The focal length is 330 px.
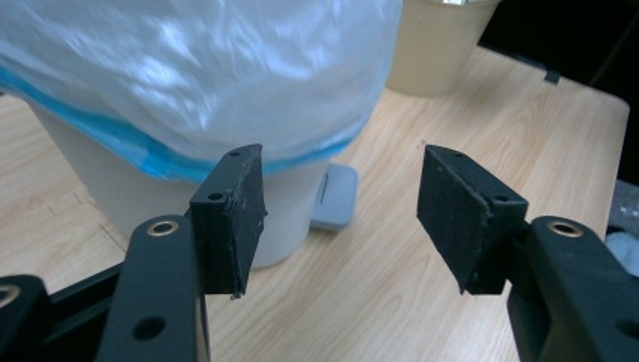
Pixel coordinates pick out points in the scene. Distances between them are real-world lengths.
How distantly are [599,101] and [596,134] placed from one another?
107mm

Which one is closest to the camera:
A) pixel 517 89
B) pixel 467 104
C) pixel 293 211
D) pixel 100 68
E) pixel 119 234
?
pixel 100 68

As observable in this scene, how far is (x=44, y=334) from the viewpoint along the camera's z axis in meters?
0.059

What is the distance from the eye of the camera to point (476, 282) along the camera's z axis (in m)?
0.084

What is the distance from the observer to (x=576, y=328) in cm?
5.1

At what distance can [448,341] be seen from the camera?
23.9cm

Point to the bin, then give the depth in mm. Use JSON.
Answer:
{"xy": [187, 98], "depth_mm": 123}

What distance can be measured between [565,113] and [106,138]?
571 millimetres

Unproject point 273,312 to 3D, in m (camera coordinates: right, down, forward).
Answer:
(-0.034, 0.097, 0.242)

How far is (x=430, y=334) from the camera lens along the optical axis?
9.51 inches

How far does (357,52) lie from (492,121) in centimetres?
38.4

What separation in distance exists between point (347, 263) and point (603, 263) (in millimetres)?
223

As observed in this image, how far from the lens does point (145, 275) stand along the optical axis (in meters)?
0.061

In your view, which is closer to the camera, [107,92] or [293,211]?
[107,92]

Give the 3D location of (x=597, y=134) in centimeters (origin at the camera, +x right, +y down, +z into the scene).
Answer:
(38.2, -6.4, 44.6)

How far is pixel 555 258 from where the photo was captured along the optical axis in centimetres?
6.2

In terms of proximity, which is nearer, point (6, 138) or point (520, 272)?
point (520, 272)

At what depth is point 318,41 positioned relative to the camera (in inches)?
4.71
